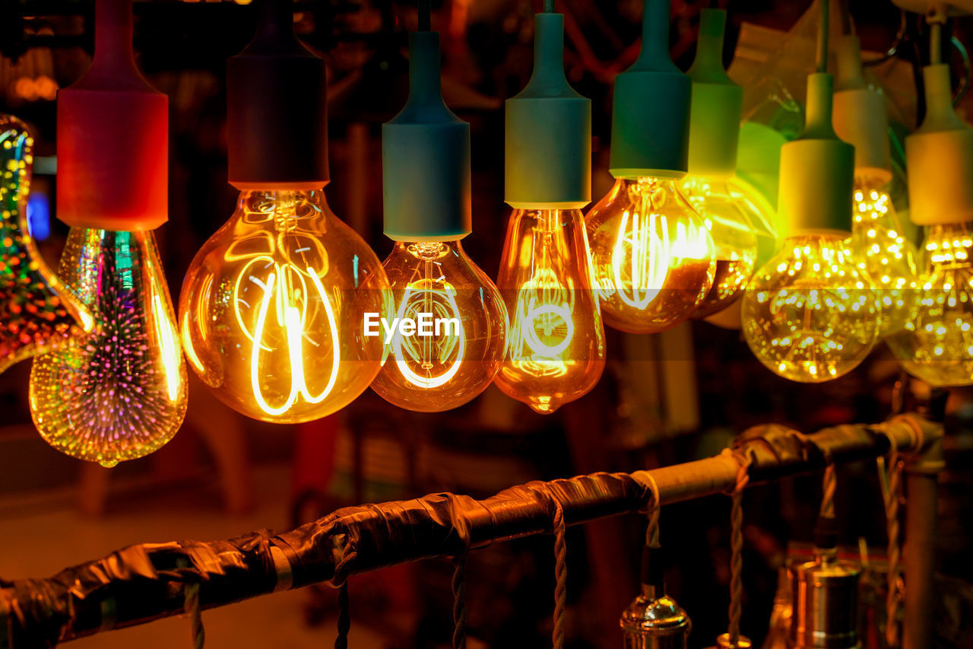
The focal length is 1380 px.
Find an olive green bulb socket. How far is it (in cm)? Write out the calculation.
Position in the image: (426, 156)
Endpoints: (423, 31), (428, 240)
Size in pixels = sqrt((428 - 423)**2 + (240 - 31)**2) = 209 px
Actual size ~ 11.0 cm
Depth = focal length * actual size / size in pixels = 1380 * 11.0 / 209 = 72.6 cm
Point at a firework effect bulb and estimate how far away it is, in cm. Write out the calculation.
Position in the image: (113, 358)
Endpoints: (105, 464), (122, 232)
Size in pixels = sqrt((122 - 105)**2 + (464 - 232)**2) = 233 px
Actual size ~ 11.7 cm
Depth = focal length * actual size / size in pixels = 1380 * 11.7 / 233 = 69.3 cm
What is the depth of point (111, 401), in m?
0.70
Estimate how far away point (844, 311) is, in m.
0.92
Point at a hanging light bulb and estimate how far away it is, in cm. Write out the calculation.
Position in the image: (549, 237)
Endpoints: (547, 14), (549, 412)
Size in pixels = sqrt((549 - 547)**2 + (412 - 14)**2) = 398 px
Actual size ~ 22.8 cm
Depth = focal length * actual size / size in pixels = 1380 * 22.8 / 398 = 79.1 cm
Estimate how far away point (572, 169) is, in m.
0.76
